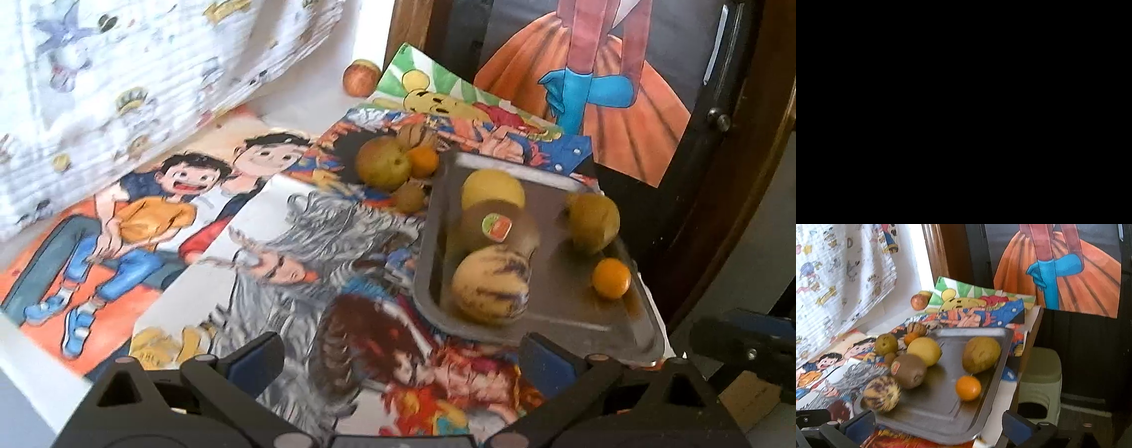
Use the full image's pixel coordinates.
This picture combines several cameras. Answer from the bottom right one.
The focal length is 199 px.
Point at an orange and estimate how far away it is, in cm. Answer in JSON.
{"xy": [968, 388], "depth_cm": 25.6}
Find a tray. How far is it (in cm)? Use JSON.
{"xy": [936, 420], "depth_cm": 24.8}
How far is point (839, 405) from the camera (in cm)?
29.8
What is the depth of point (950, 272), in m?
0.725
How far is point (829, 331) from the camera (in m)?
0.488
